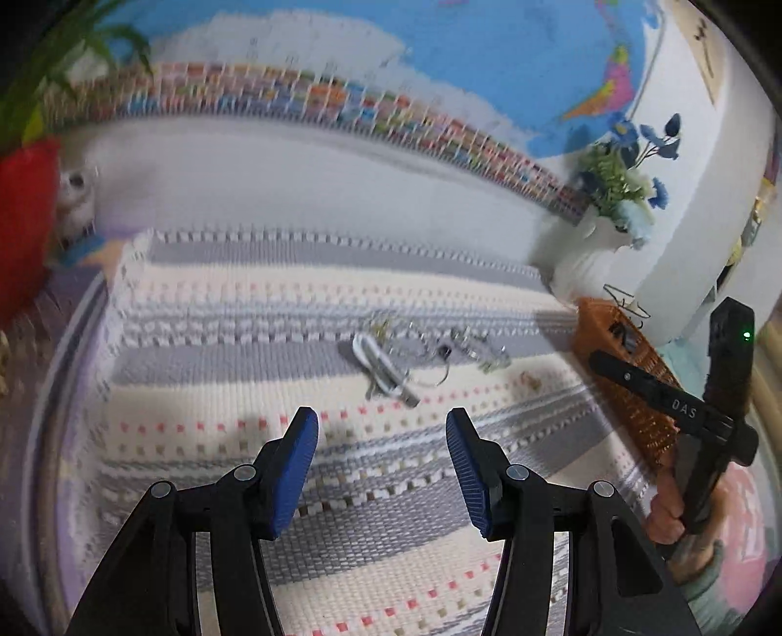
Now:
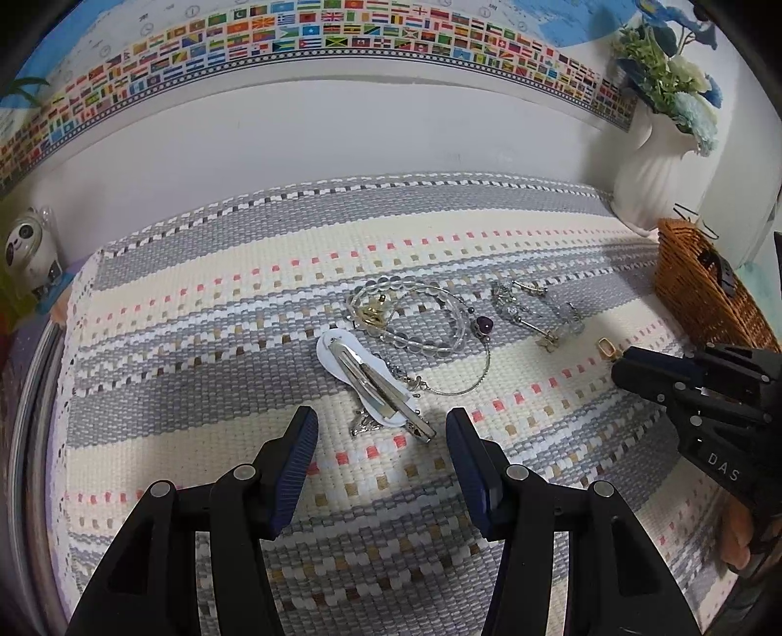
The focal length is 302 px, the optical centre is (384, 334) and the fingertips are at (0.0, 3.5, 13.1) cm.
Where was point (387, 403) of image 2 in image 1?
[391, 382]
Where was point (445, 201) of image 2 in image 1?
[425, 265]
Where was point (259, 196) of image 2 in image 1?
[297, 231]
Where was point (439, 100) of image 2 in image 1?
[438, 189]
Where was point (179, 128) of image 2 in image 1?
[247, 154]
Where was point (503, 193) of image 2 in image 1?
[466, 266]
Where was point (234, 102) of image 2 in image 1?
[298, 149]
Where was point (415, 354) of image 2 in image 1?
[404, 359]
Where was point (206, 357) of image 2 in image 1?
[262, 338]
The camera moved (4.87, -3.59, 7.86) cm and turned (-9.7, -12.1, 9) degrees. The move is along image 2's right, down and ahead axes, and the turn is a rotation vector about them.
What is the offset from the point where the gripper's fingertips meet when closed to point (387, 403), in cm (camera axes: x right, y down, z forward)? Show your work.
Same point in image 1: (391, 382)
Lens distortion: small
Without the rotation = (391, 382) rotated by (9.7, 12.1, -9) degrees = (459, 324)
Parallax in y = 324 − 403 = -79 px
Pixels from centre = 324 − 334 = -10 px
Depth = (focal length × move down − pixels from centre × move ahead) ÷ parallax = (302 × (-3.59) − (-10) × 7.86) ÷ (-79) = (-1084.18 − (-78.6)) ÷ (-79) = -1005.58 ÷ (-79) = 12.7 cm
Right of the camera = (x − centre x) × depth ÷ focal length = (387 − 384) × 12.7 ÷ 302 = 0.1 cm
Down from the camera = (y − centre y) × depth ÷ focal length = (403 − 334) × 12.7 ÷ 302 = 2.9 cm
Offset = (right, down, depth) − fingertips = (0.1, 2.9, 12.7) − (0.0, 3.5, 13.1) = (0.1, -0.6, -0.4) cm
If I closed now, would that point be between the fingertips? yes
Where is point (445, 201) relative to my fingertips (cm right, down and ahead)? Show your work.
Same point in image 1: (425, 265)
Lens distortion: too large to triangulate
Depth by eye ≈ 23.0 cm
Right of the camera ≈ 5.0 cm
Down from the camera ≈ -11.0 cm
Offset = (right, down, depth) − fingertips = (5.0, -11.0, 23.0) − (0.0, 3.5, 13.1) = (5.0, -14.5, 9.9) cm
If I closed now, would that point be between the fingertips? no
